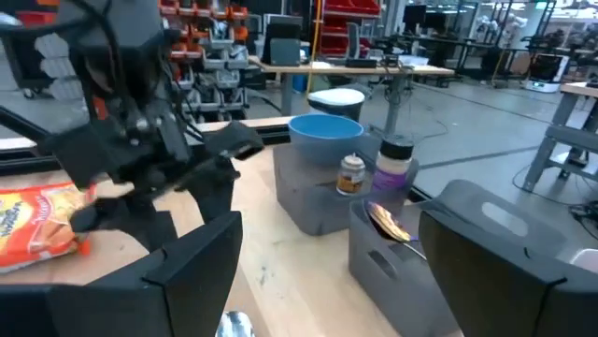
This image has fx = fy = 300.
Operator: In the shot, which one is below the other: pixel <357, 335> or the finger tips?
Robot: pixel <357, 335>
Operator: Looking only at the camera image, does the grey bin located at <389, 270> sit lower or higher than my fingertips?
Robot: lower
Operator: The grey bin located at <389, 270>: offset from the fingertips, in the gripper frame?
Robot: right 2.9 in, down 5.4 in, forward 5.6 in
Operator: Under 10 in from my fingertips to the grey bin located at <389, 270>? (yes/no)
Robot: yes
